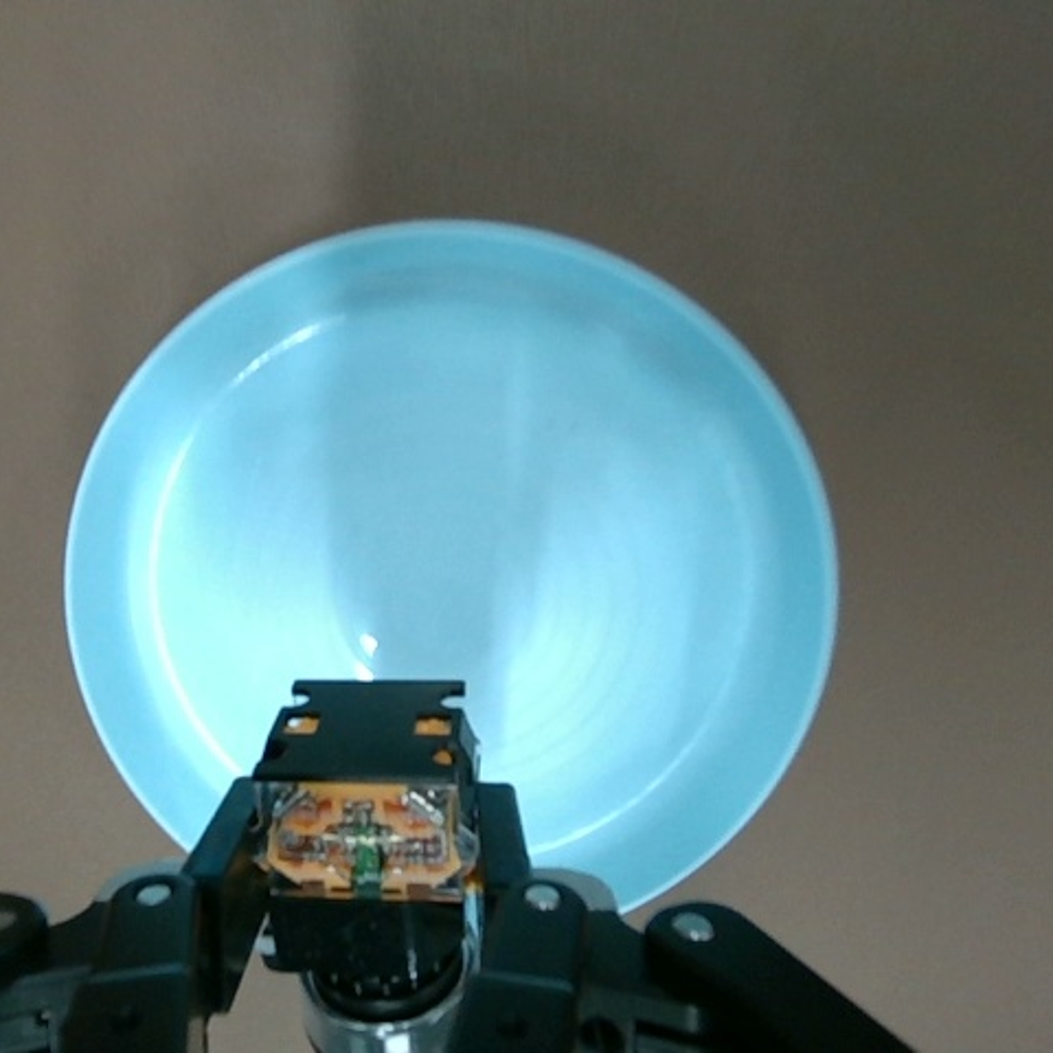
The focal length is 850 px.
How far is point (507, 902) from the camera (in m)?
0.116
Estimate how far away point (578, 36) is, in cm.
19.1
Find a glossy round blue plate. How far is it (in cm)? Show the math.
Location: (453, 450)
Edge pixels: (78, 498), (834, 604)
Apparent span = √((834 − 78)² + (604 − 498)²) = 763 px
True span ≈ 18.2 cm
Distance from the camera = focal length × true span / apparent span = 850 × 18.2 / 763 = 20.3 cm
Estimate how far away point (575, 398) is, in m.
0.204
